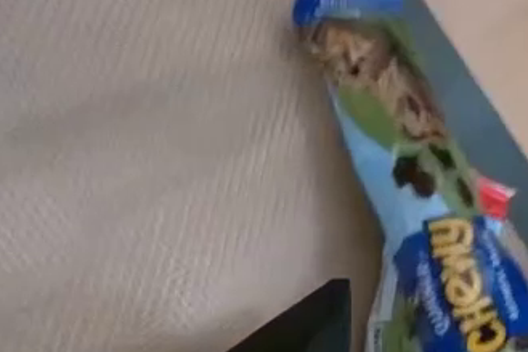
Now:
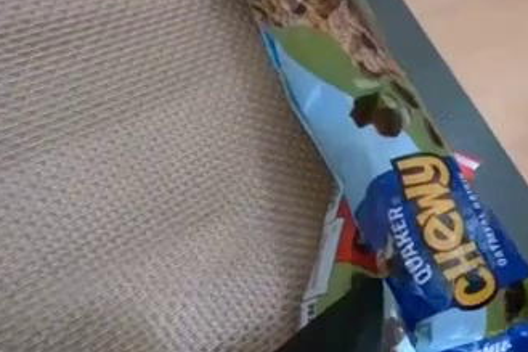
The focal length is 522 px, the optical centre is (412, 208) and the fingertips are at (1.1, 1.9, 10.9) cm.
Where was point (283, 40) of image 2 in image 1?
[339, 96]
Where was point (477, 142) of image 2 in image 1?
[506, 164]
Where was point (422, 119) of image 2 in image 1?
[455, 179]
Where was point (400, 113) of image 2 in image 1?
[435, 176]
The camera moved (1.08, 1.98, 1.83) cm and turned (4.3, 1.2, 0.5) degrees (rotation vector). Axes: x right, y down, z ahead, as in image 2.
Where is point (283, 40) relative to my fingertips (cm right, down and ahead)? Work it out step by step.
In image 1: (339, 96)
Lens distortion: small
Without the rotation = (339, 96) rotated by (-4.3, -1.2, -0.5) degrees = (328, 137)
Shift in y = 137 - 40 = 97 px
Pixels from centre = 137 - 208 = -71 px
Depth = (focal length × move down - pixels from centre × move ahead) / shift = (522 × 1.98 - (-71) × 1.83) / 97 = (1033.56 - (-129.93)) / 97 = 1163.49 / 97 = 12.0 cm
Right of the camera = (x - centre x) × depth / focal length = (283 - 412) × 12.0 / 522 = -3.0 cm
Down from the camera = (y - centre y) × depth / focal length = (40 - 208) × 12.0 / 522 = -3.9 cm
From the fingertips = (right, down, depth) - fingertips = (-3.0, -3.9, 12.0) - (1.1, 1.9, 10.9) = (-4.1, -5.8, 1.1) cm
Between the fingers? no
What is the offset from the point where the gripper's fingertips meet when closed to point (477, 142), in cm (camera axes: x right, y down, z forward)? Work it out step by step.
In image 1: (506, 164)
Lens distortion: small
Without the rotation = (506, 164) rotated by (-4.3, -1.2, -0.5) degrees = (494, 203)
Shift in y = 203 - 142 = 61 px
Pixels from centre = 203 - 208 = -5 px
Depth = (focal length × move down - pixels from centre × move ahead) / shift = (522 × 1.98 - (-5) × 1.83) / 61 = (1033.56 - (-9.15)) / 61 = 1042.71 / 61 = 17.1 cm
Right of the camera = (x - centre x) × depth / focal length = (477 - 412) × 17.1 / 522 = 2.1 cm
Down from the camera = (y - centre y) × depth / focal length = (142 - 208) × 17.1 / 522 = -2.2 cm
From the fingertips = (right, down, depth) - fingertips = (2.1, -2.2, 17.1) - (1.1, 1.9, 10.9) = (1.0, -4.1, 6.2) cm
Between the fingers? no
